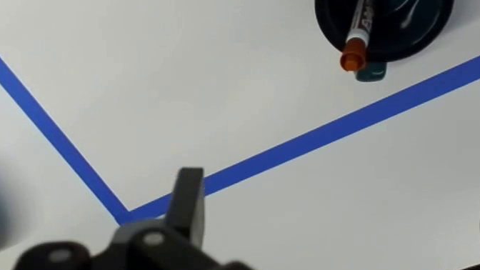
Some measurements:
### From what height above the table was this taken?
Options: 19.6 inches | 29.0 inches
19.6 inches

